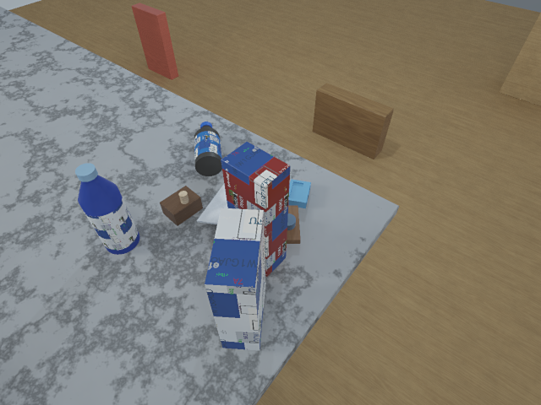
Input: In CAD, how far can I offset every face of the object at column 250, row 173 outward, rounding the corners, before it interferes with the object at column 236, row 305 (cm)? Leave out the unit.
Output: 1.4
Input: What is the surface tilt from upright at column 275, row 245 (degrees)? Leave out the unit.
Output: 0
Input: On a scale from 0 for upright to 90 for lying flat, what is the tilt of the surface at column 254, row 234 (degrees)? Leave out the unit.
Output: 90
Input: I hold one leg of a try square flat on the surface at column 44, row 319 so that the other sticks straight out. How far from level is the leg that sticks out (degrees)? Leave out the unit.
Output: 90
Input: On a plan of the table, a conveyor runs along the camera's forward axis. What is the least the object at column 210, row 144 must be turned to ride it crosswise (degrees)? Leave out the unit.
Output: 81
